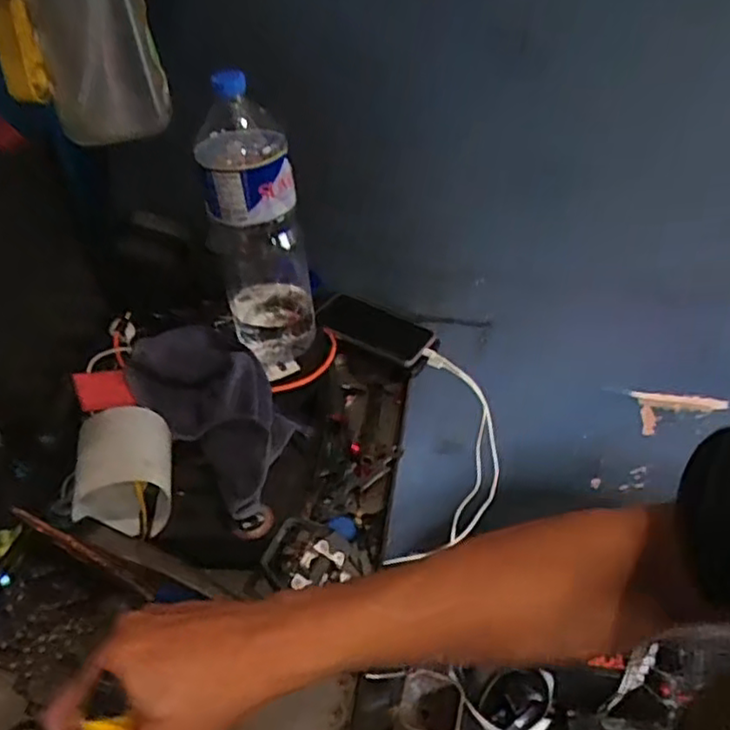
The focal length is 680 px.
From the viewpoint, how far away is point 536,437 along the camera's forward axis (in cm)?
105.5

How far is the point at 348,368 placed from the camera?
0.873 meters

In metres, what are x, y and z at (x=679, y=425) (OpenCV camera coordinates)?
(0.461, 0.089, 0.991)

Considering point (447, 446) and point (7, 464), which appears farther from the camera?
point (447, 446)

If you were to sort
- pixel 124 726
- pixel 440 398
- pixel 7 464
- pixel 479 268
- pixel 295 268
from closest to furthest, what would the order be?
pixel 124 726, pixel 7 464, pixel 295 268, pixel 479 268, pixel 440 398

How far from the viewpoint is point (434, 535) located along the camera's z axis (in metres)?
1.212

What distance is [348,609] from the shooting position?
38.6 centimetres

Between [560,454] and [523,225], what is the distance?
427 mm

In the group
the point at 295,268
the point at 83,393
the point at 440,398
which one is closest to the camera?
the point at 83,393

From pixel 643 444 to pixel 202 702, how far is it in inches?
33.19

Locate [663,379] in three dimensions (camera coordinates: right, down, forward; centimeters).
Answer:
(42.5, 2.0, 96.2)

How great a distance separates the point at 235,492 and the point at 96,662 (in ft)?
0.885

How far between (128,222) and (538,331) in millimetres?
548

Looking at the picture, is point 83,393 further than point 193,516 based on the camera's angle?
Yes

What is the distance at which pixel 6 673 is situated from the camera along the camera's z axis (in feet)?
1.812

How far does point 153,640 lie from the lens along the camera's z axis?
1.193ft

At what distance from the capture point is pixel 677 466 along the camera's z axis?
103.3 cm

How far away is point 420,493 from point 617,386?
37.8 cm

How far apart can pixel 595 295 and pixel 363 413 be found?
34.7 centimetres

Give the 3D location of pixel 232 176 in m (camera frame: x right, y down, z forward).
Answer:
(-0.123, -0.174, 0.626)

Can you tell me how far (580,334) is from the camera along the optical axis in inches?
36.81

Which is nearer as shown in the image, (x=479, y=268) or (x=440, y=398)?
(x=479, y=268)

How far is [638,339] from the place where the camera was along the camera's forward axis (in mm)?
935
